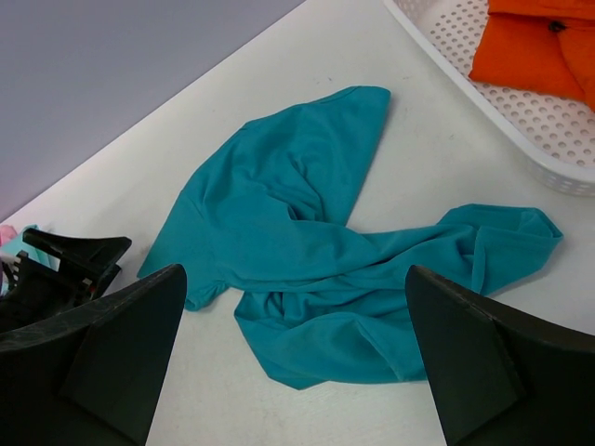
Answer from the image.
Input: How far does the spot at (198, 166) lie from the point of view of this shot in centimeters? Round it. Write numbers in words.
Output: fifty-five centimetres
Input: Is the spot at (175, 126) nearer the camera than the spot at (251, 238), or is it the reverse?
Output: the spot at (251, 238)
Input: Is the distance from the camera to the spot at (82, 69) greater than the distance to the spot at (446, 180)?
Output: yes
Input: The spot at (323, 431): how much farther than the spot at (582, 324) in centimeters? Round it. Write numbers in words.
Output: six centimetres
Input: Tell me how far it is between the spot at (251, 238) and the spot at (175, 126). Answer in centimeters. Round it. Write numbers in words.
Output: twenty-nine centimetres
Input: How distant is the spot at (198, 166) from the spot at (446, 180) in centimeters? Round it. Write numbers in words.
Output: thirty-five centimetres
